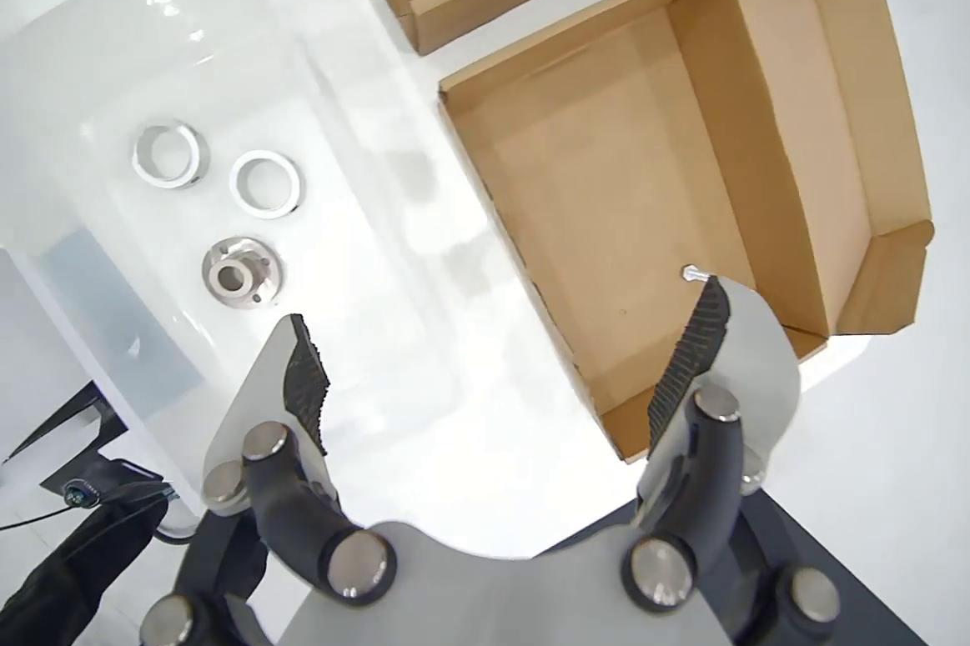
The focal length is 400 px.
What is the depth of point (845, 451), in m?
1.337
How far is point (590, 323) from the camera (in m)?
0.364
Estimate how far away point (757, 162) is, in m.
0.310
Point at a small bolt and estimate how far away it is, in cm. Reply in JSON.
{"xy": [692, 275], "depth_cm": 36.0}
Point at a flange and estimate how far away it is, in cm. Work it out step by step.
Position in the image: (243, 275)
Edge pixels: (243, 237), (243, 308)
Size in the image = 308 - 237 = 71 px
Physical size ≈ 5.5 cm
Depth = focal length * physical size / size in the image = 400 * 5.5 / 71 = 31.0 cm
